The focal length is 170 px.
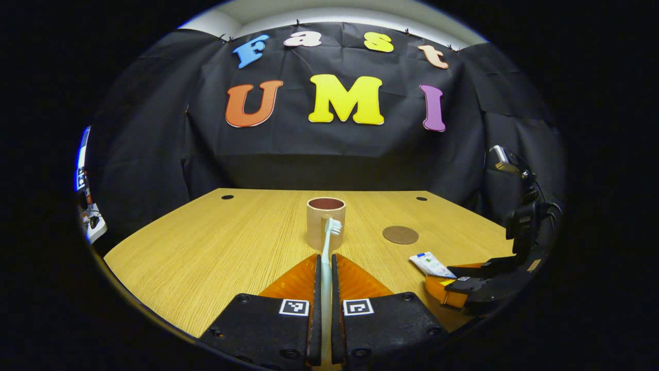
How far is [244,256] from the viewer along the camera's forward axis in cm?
24.7

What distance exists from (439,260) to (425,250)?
0.155 feet

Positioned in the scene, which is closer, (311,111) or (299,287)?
(299,287)

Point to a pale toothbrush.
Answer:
(329, 232)

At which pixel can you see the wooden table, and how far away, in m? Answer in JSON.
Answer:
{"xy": [206, 247], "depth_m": 0.244}

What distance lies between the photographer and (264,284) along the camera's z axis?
191 millimetres

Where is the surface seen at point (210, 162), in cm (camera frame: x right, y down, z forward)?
(-58.2, -15.8, 65.5)

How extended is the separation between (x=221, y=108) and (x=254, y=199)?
56.2cm

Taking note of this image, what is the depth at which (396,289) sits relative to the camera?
0.188 metres

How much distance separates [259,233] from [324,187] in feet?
1.456

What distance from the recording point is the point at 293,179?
718 mm

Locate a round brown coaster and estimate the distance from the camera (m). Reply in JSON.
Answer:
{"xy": [400, 235], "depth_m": 0.349}

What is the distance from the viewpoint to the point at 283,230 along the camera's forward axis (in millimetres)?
362

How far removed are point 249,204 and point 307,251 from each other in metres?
0.323

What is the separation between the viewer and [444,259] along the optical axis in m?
0.238

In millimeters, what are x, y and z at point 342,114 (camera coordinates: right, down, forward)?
(66, -384, 661)

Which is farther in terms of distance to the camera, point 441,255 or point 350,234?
point 350,234

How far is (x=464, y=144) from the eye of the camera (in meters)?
0.639

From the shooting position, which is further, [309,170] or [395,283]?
[309,170]

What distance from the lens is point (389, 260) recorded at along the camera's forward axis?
263mm
